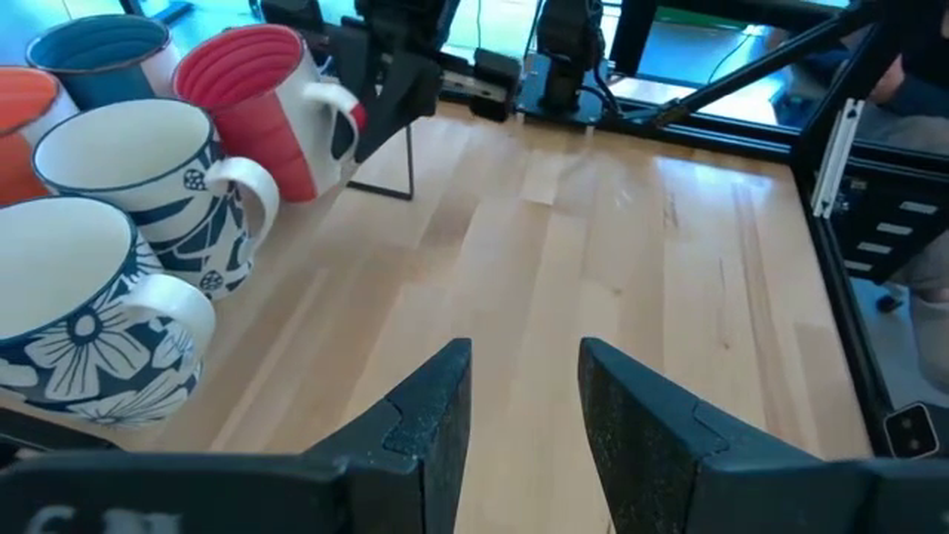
fingertip plane to the patterned mug at (107, 325): 8.3 cm
end-effector offset to the dark blue mug at (134, 71): Left: 23.7 cm, up: 7.2 cm, forward: 24.0 cm
left/right shift for the orange mug at (37, 106): Left: 26.4 cm
gripper lateral delta to the patterned mug at (107, 325): Left: 16.6 cm
gripper-frame up/down to the orange mug at (37, 106): Up: 5.2 cm
fingertips to the red mug at (248, 74): 31.8 cm
the orange mug at (37, 106) distance from viewpoint: 27.3 cm
